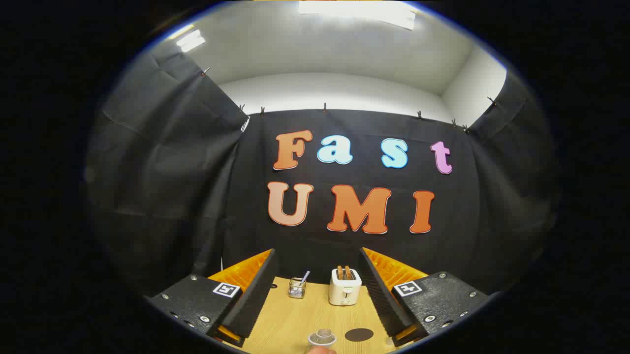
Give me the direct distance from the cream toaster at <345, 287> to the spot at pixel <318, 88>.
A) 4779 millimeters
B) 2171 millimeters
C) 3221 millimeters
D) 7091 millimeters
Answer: B
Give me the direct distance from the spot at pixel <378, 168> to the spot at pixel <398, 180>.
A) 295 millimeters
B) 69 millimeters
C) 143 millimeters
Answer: C
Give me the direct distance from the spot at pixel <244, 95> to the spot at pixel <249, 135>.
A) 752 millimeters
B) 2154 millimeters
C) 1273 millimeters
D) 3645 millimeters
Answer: C
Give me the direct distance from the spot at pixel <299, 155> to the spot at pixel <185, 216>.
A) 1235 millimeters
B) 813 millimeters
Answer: B
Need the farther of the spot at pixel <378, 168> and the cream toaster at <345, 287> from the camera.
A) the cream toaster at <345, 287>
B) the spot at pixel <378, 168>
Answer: B
